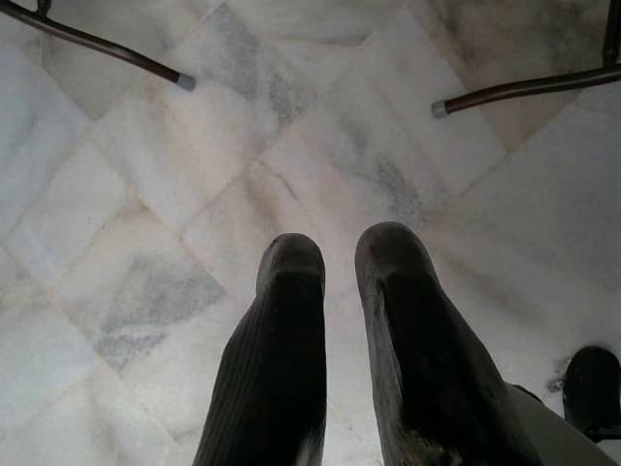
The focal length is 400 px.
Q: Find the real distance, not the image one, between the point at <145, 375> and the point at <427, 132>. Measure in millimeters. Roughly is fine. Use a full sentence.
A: From the point at <145, 375> to the point at <427, 132> it is 648 mm.
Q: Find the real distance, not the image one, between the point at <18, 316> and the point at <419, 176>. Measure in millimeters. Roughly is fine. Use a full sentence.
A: From the point at <18, 316> to the point at <419, 176> it is 779 mm.
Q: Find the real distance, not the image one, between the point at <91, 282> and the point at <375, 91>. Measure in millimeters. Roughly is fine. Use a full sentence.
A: From the point at <91, 282> to the point at <375, 91> it is 617 mm.
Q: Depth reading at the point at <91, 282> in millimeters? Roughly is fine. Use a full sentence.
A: The point at <91, 282> has a depth from the camera of 740 mm.
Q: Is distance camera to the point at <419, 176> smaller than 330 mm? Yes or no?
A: No
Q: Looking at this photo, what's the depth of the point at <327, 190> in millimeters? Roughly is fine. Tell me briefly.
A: The point at <327, 190> is at a depth of 687 mm.
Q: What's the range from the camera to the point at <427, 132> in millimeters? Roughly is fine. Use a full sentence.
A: Seen from the camera, the point at <427, 132> lies at a depth of 671 mm.
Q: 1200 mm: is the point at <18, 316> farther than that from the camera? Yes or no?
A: No
